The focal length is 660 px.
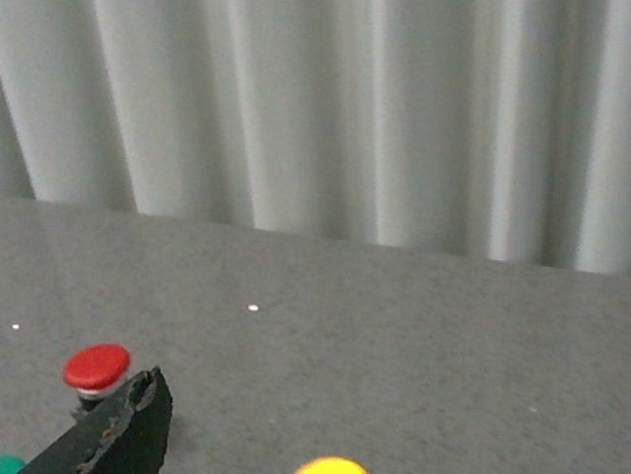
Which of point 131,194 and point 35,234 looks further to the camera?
point 131,194

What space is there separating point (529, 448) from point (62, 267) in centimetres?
47.7

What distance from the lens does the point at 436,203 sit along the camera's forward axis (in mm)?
664

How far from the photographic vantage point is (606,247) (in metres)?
0.60

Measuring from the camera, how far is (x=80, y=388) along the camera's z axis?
388 millimetres

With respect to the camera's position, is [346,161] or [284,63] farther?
[346,161]

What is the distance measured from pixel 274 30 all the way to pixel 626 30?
316mm

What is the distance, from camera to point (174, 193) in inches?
30.14

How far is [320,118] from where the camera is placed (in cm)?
68.3

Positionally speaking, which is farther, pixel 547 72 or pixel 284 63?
pixel 284 63

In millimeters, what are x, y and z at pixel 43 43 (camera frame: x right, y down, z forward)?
(-287, -205, 718)

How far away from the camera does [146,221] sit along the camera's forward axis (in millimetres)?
751

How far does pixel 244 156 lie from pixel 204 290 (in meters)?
0.18

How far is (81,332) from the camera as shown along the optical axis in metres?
0.57

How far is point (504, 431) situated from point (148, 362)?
10.70 inches

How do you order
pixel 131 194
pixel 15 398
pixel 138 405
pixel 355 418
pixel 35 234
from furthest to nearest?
pixel 131 194, pixel 35 234, pixel 15 398, pixel 355 418, pixel 138 405

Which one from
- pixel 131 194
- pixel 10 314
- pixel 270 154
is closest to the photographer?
pixel 10 314

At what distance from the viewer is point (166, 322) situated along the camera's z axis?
0.57 metres

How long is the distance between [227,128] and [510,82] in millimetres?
318

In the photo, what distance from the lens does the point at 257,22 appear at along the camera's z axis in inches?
24.82

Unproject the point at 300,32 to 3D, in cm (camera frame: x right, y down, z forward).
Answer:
(-1.4, -19.8, 64.0)

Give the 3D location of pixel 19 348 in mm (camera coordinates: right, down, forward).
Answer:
(-240, 91, 552)

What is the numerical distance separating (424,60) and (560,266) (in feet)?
0.80
